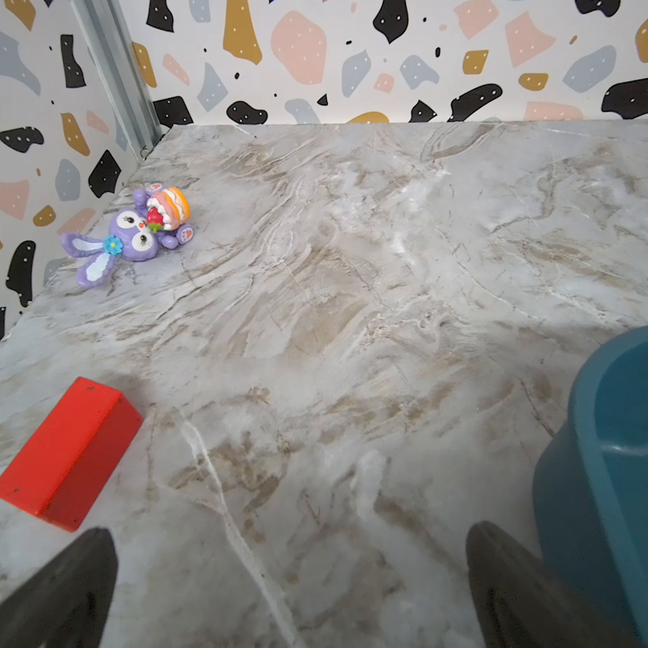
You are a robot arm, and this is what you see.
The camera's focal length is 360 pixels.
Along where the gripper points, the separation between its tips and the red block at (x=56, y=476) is 5cm.
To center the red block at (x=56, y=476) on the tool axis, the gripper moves 10cm to the left and 3cm down.
